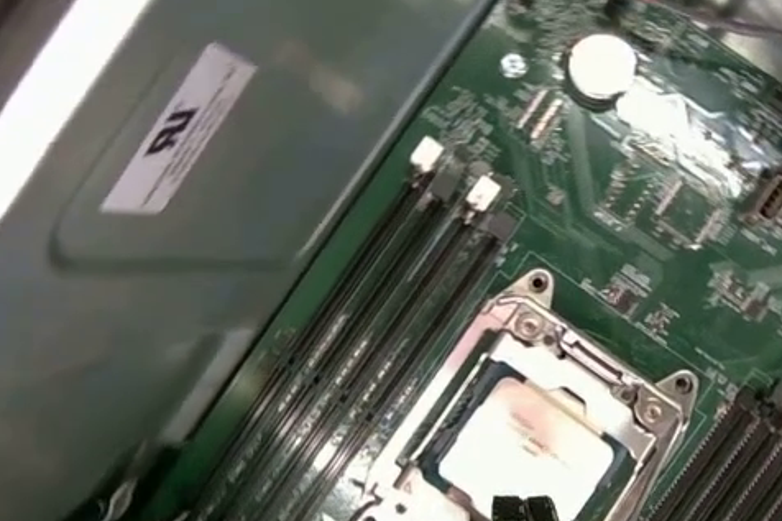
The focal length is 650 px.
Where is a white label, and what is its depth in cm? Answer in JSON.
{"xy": [201, 106], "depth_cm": 10.2}
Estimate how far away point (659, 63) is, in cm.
20.6
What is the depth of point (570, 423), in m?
0.20
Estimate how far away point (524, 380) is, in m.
0.20
